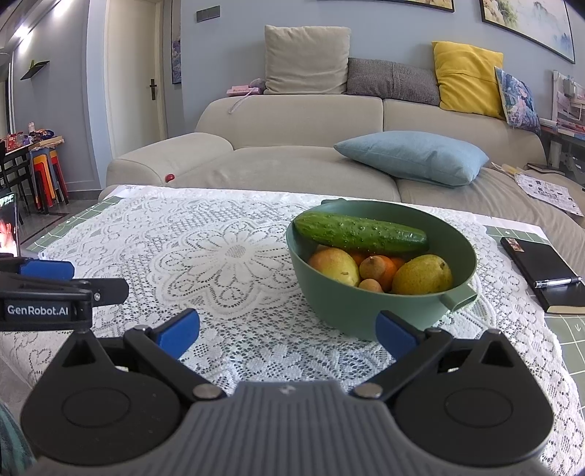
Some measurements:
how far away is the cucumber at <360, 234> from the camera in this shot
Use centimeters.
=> 28.2 cm
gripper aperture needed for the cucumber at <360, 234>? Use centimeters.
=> 3.6 cm
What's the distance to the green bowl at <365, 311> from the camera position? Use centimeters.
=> 19.8 cm
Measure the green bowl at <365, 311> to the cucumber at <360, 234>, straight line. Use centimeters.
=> 10.5 cm
